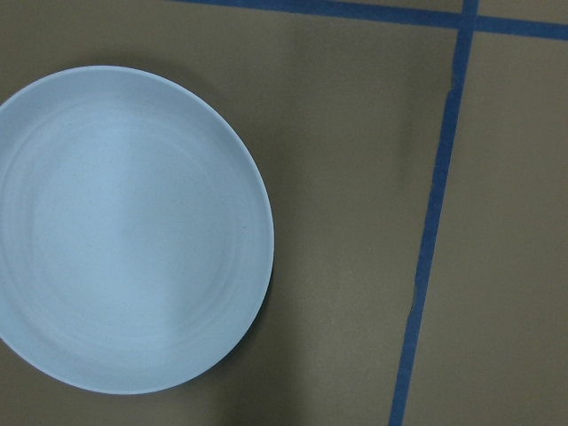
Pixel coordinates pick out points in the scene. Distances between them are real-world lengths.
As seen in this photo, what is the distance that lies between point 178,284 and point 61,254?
0.300ft

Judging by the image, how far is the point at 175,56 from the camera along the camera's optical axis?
289 millimetres

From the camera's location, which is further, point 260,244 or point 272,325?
point 272,325

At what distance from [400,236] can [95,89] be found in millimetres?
234

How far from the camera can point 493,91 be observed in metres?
0.275

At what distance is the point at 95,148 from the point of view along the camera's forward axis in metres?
0.296

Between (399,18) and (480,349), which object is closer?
(399,18)

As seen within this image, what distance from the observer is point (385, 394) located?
0.307m

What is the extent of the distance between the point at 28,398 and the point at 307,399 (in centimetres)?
22.6

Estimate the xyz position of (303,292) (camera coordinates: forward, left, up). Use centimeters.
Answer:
(30.3, -1.3, -6.0)

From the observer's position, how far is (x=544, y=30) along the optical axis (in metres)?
0.268

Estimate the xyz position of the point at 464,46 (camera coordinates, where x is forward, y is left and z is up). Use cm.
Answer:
(27.3, -11.9, 11.0)

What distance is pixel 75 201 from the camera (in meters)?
0.303

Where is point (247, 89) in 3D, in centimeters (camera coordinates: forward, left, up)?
(28.8, 2.7, 8.6)

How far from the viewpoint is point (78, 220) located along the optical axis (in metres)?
0.304

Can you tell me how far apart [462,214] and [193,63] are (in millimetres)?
216

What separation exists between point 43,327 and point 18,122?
5.93 inches

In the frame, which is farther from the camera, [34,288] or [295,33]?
[34,288]

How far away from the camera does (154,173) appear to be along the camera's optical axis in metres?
0.297

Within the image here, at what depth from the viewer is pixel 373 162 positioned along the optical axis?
0.287m

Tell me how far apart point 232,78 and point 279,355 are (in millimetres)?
206
